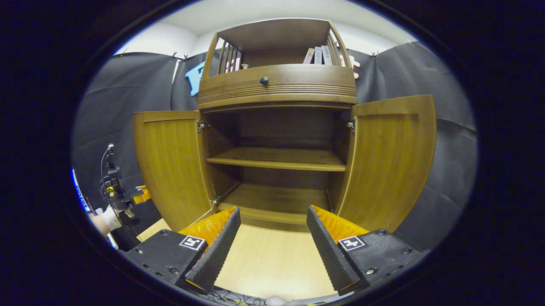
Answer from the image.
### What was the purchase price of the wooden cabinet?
The photo cannot show its price.

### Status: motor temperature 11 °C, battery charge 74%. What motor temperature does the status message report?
The reported motor temperature is 11 °C.

### Which object has the greater depth, the shelf at (276, 157) or the wooden shoe cabinet at (276, 89)?
the shelf

### For this image, is the spot at pixel (356, 120) less than 20 cm away from the camera?
no

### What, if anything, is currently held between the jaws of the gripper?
The gripper is not holding anything.

### From the wooden shoe cabinet at (276, 89), how far is the light wooden floor at (273, 259) in centimetres?
about 68.4 cm

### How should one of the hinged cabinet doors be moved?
Swing it gently along its hinge.

### In three-dimensional space, how far apart are the shelf at (276, 157) and the spot at pixel (356, 120) in centimetres?
about 32.7 cm

